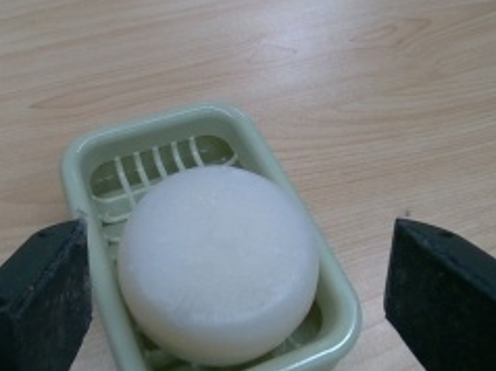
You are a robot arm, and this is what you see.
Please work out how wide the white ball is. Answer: Something like 0.062 m.
